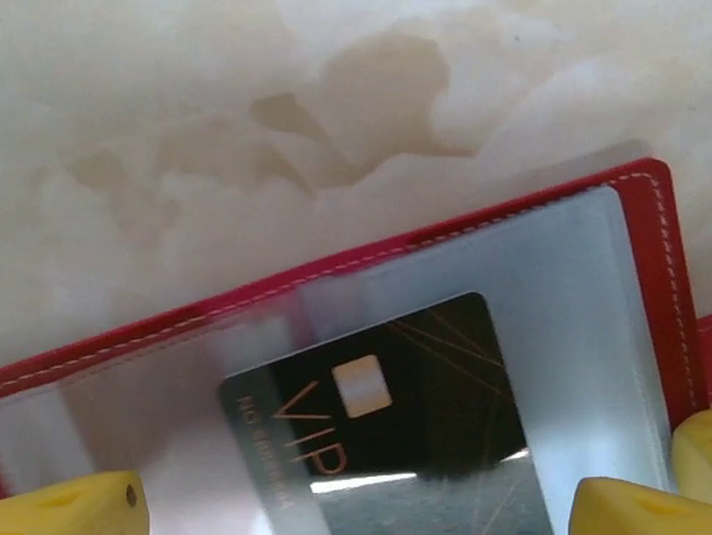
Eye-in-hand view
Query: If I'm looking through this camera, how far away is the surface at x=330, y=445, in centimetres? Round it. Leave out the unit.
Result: 11
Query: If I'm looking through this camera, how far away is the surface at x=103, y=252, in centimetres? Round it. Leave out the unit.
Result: 11
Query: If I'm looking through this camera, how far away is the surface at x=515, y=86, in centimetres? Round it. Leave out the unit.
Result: 12
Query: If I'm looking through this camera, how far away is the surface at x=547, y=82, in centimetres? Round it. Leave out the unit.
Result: 12
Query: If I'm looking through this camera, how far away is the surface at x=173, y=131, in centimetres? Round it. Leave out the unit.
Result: 11
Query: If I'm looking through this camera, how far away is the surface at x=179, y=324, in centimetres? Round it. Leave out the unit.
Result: 11
